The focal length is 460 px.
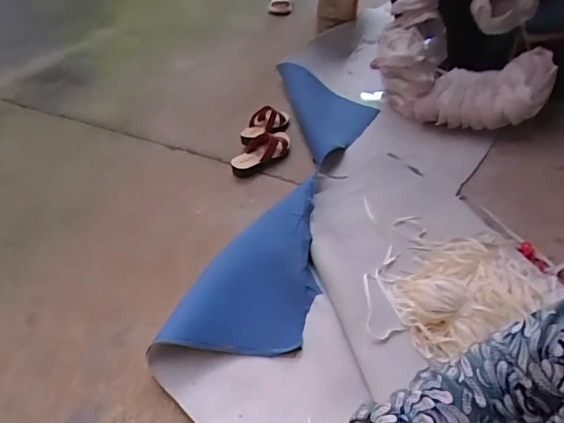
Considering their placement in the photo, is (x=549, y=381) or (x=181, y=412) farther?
(x=181, y=412)

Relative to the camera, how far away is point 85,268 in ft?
3.394

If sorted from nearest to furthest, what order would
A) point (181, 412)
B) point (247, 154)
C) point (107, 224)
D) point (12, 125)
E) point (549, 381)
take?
point (549, 381) < point (181, 412) < point (107, 224) < point (247, 154) < point (12, 125)

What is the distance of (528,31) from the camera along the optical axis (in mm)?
1486

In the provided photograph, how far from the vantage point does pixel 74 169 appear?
4.302 ft

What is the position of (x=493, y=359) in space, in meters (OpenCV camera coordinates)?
(0.160, 0.113, 0.361)

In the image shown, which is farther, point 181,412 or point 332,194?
point 332,194

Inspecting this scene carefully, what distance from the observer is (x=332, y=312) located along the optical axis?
960 millimetres

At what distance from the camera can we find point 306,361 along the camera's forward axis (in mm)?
890

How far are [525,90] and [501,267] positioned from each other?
65.8 centimetres

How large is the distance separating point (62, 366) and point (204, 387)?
30.1 centimetres

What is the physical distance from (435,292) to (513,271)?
228 mm

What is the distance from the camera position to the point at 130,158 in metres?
1.382

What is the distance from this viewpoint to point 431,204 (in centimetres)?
129.4

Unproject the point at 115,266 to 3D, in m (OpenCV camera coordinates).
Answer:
(-0.394, 0.131, 1.056)

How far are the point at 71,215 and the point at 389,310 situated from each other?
804 mm

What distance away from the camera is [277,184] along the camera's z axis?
134.2 cm

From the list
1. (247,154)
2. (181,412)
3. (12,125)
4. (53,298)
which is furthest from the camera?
(12,125)

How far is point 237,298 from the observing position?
2.998ft

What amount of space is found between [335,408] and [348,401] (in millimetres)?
29

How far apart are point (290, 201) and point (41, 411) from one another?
68.7cm

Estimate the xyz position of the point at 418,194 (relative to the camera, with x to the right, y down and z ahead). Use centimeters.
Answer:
(38.0, -4.8, 131.2)
